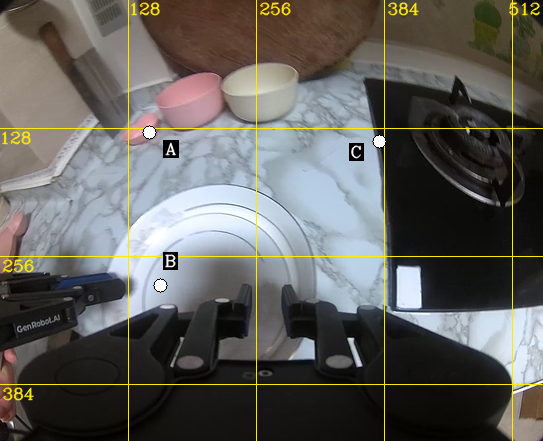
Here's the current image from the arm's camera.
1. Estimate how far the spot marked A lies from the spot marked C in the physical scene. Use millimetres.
about 361 mm
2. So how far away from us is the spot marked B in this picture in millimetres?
about 225 mm
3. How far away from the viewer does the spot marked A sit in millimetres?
about 375 mm
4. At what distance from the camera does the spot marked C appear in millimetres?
about 293 mm
